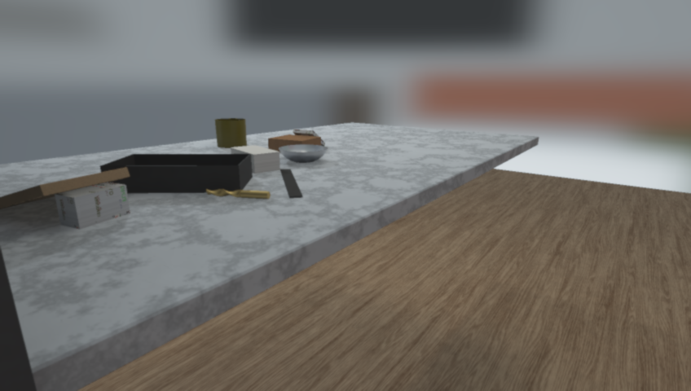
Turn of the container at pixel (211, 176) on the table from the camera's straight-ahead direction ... 87 deg
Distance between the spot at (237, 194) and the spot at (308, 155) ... 26.7cm
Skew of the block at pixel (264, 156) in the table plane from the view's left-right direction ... 51 deg
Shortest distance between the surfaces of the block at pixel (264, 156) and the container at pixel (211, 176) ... 3.0cm
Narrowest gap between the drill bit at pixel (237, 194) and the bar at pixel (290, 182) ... 2.8cm
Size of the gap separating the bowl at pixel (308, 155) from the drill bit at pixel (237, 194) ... 24.7cm
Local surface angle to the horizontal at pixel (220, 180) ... 90 deg
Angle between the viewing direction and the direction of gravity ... 74 deg
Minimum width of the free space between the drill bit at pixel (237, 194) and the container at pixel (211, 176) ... 1.3cm
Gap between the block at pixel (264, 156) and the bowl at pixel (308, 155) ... 3.7cm
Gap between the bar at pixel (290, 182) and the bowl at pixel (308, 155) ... 5.6cm
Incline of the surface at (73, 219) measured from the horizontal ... 89 deg
